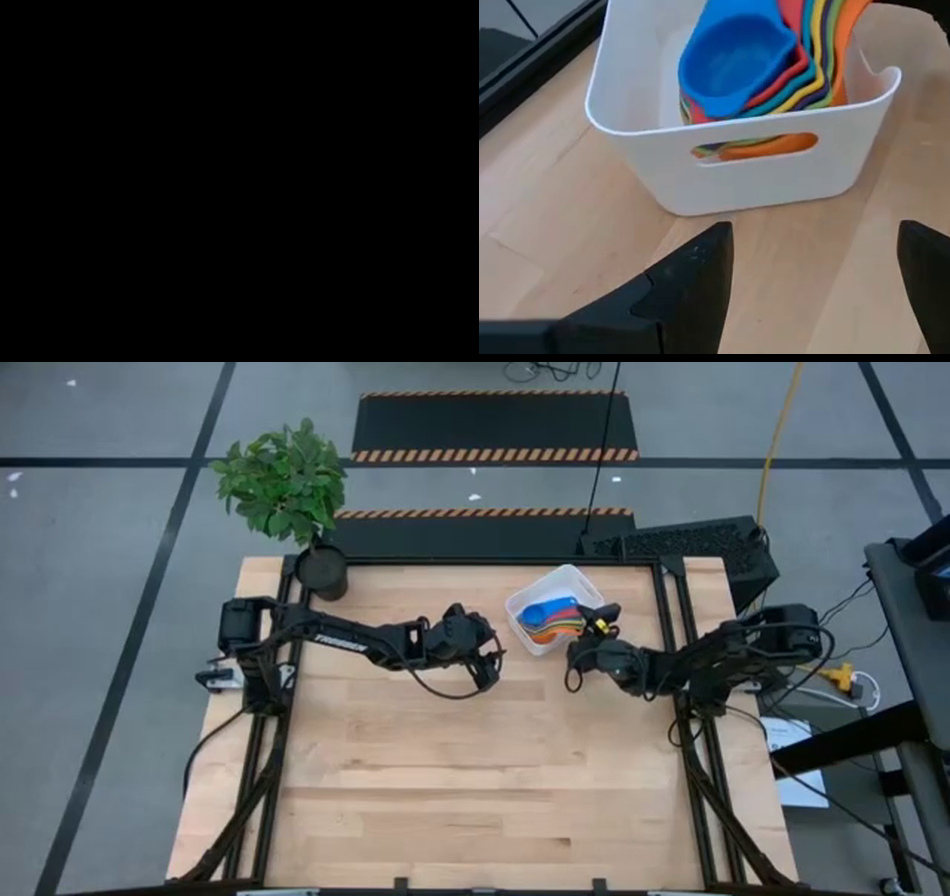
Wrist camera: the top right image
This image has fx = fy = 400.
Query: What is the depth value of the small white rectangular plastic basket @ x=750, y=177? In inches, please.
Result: 8
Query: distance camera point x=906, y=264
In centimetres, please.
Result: 9
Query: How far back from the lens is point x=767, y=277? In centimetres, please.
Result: 20
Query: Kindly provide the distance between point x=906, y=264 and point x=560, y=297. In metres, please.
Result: 0.18
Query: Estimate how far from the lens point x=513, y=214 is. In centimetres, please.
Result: 25
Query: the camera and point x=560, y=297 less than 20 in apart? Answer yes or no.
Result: Yes.
